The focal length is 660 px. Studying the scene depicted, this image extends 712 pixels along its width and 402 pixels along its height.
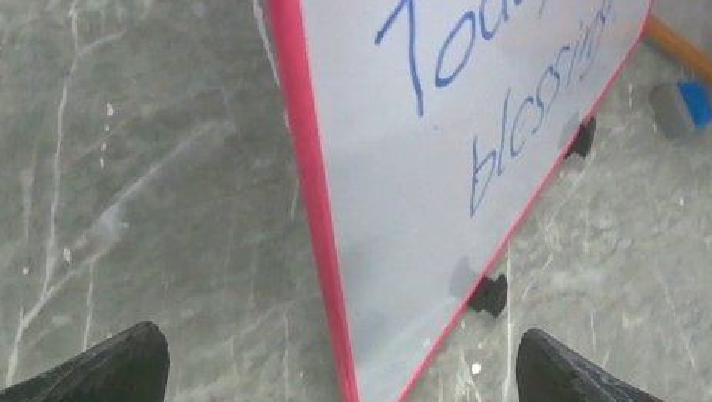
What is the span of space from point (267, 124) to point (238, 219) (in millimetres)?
63

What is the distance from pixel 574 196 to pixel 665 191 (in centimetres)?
10.6

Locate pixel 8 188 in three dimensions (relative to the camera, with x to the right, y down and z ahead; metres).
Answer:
(-0.169, -0.005, 0.324)

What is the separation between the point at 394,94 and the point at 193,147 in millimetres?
203

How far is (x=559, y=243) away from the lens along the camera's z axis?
477mm

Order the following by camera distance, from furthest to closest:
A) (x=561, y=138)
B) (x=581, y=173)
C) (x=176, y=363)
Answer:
1. (x=581, y=173)
2. (x=561, y=138)
3. (x=176, y=363)

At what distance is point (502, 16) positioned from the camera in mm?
250

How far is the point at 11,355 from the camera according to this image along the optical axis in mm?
302

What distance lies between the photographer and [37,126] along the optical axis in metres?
0.339

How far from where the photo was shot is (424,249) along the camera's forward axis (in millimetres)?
284

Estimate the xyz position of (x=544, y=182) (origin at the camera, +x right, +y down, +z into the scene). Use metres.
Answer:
(0.129, -0.012, 0.450)

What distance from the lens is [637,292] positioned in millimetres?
499

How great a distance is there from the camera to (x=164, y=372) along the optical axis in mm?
147

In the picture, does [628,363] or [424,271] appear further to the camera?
[628,363]

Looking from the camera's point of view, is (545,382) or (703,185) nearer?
(545,382)

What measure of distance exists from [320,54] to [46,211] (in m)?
0.228

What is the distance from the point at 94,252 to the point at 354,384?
152 millimetres

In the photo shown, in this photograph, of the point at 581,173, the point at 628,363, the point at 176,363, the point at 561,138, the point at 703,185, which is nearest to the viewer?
the point at 176,363

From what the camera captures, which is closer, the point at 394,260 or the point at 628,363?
the point at 394,260

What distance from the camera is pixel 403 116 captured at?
0.210m

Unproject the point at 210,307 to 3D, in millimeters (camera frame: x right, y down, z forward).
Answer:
(-77, 57, 350)

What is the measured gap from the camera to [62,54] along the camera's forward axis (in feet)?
1.170

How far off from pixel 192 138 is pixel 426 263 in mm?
160
